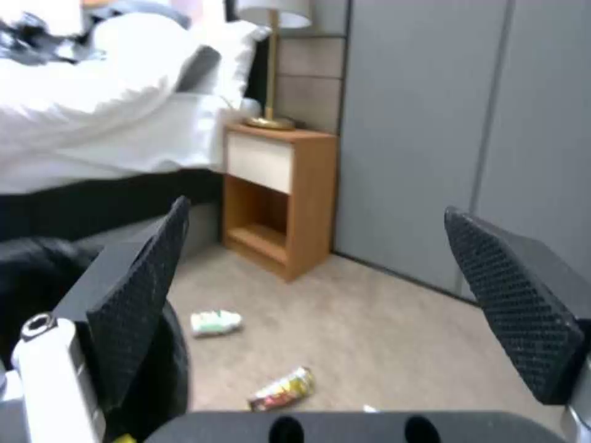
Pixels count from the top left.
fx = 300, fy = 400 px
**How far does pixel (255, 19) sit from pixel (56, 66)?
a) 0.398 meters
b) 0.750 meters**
b

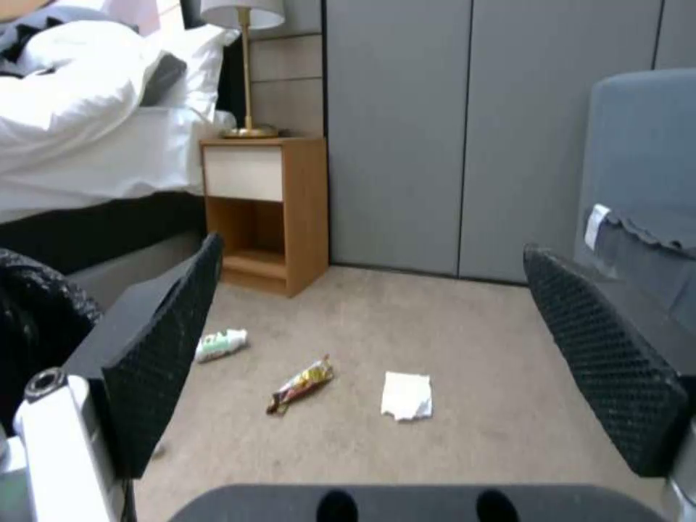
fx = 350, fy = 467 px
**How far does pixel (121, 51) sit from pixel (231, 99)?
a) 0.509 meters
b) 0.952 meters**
a

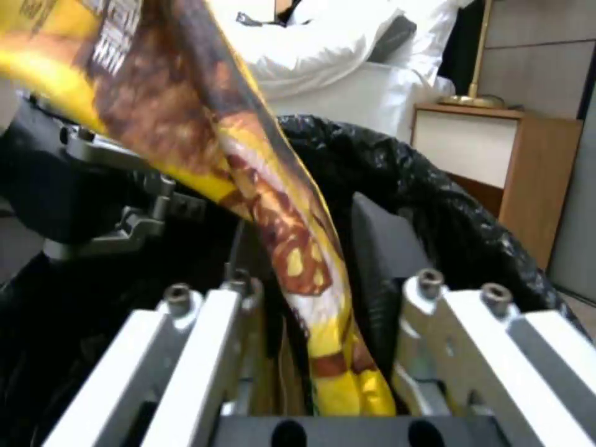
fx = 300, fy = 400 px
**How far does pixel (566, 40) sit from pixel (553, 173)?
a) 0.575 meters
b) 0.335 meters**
b

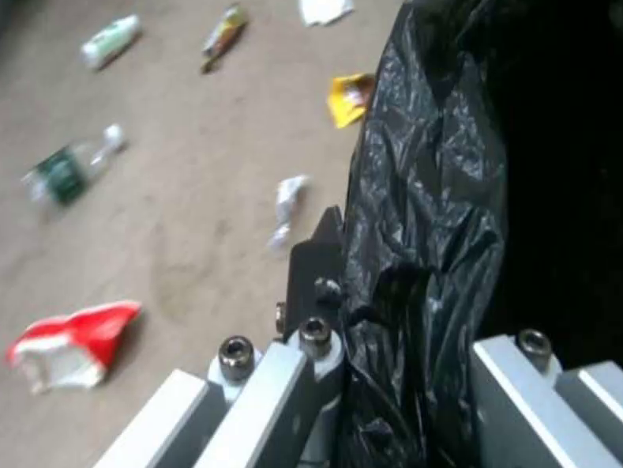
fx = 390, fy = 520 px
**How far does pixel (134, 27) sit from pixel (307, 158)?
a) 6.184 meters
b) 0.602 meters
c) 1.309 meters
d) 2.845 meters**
b

